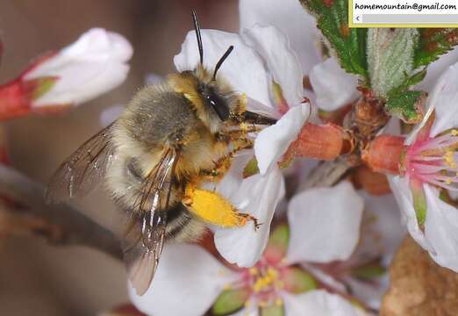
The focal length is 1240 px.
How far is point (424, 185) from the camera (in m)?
0.080
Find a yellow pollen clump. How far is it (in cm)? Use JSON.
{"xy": [213, 208], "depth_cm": 8.1}
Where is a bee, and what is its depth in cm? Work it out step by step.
Position in the image: (165, 163)
Endpoints: (123, 250), (231, 47)
Apparent size = √((231 − 123)² + (250 − 47)²) = 230 px
Physical size ≈ 1.4 cm
Distance from the camera = focal length × physical size ÷ apparent size = 1240 × 1.4 ÷ 230 = 7.5 cm
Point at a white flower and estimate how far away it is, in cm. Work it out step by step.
Position in the image: (268, 97)
Endpoints: (253, 27), (256, 259)
Apparent size = √((256 − 253)² + (259 − 27)²) = 232 px
Physical size ≈ 1.5 cm
Distance from the camera = focal length × physical size ÷ apparent size = 1240 × 1.5 ÷ 232 = 8.0 cm
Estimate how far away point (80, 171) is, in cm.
8.3
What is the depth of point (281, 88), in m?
0.080
